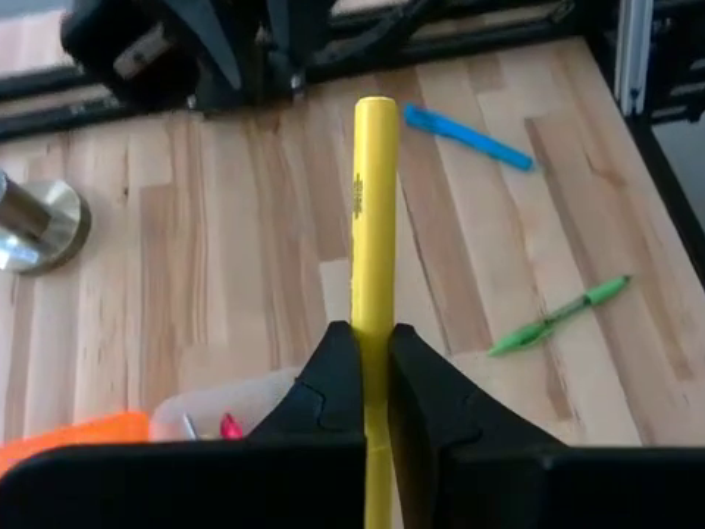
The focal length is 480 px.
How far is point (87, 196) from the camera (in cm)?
47.5
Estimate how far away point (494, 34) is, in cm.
49.0
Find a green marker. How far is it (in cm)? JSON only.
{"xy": [528, 337], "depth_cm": 38.6}
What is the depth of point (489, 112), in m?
0.473
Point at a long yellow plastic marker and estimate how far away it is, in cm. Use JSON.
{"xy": [376, 110], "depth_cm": 9.9}
